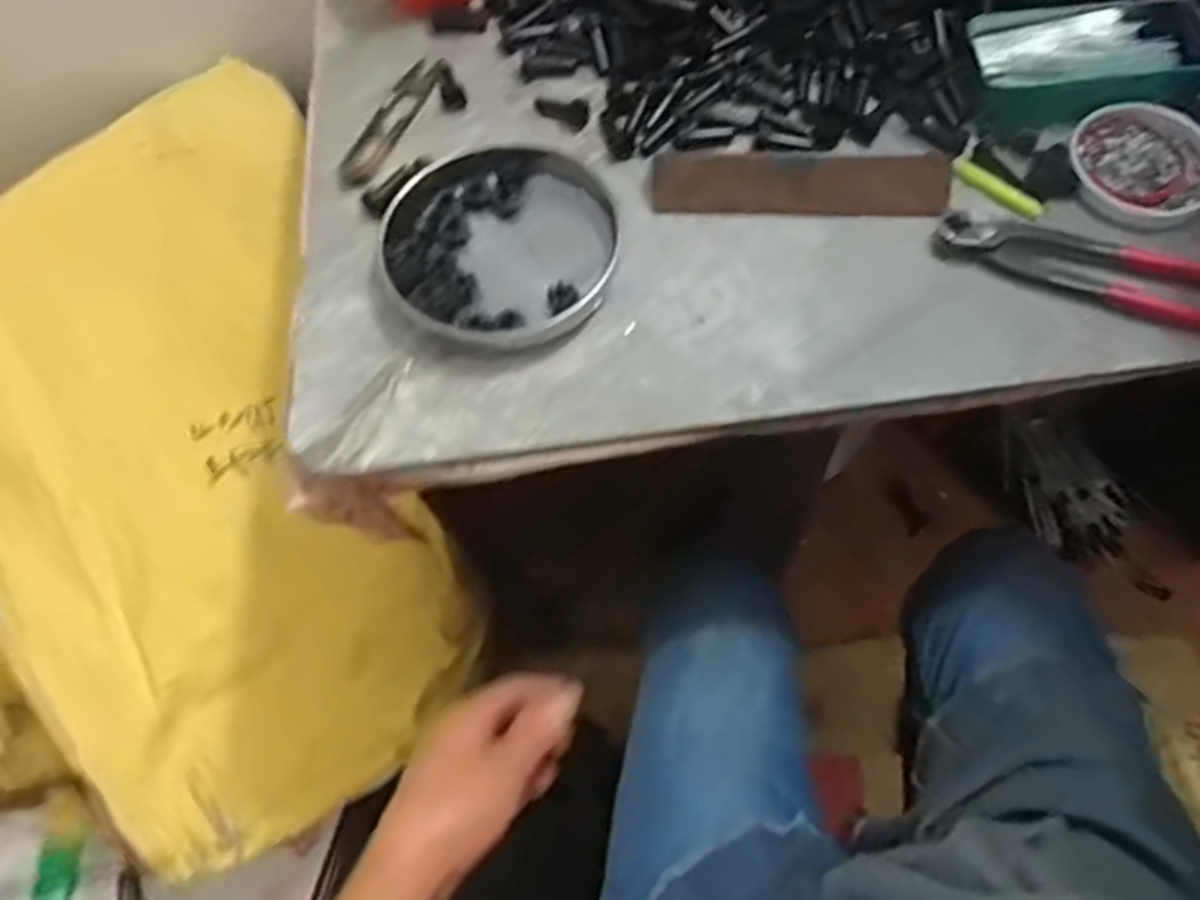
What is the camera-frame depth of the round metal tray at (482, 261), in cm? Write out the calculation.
Edge pixels: (377, 248), (619, 248)
Real size across the line of sight ≈ 14.4 cm
Size in the image = 619 − 377 = 242 px
Focal length ≈ 870 px
Distance from the camera = focal length × real size / size in the image = 870 × 14.4 / 242 = 51.8 cm
